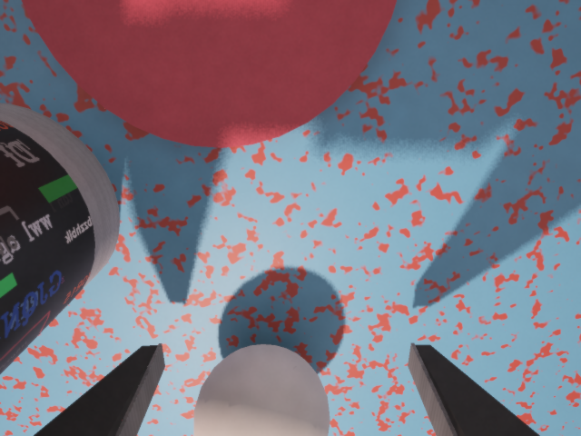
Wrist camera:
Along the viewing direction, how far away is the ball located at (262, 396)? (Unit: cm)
9.6 cm.
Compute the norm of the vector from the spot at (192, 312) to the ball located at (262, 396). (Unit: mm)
39 mm.
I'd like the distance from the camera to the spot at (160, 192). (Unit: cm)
10.7 cm.
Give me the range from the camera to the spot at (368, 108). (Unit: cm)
9.9 cm.
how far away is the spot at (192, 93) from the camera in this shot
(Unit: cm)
9.4 cm.
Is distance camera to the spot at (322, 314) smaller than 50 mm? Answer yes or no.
No.
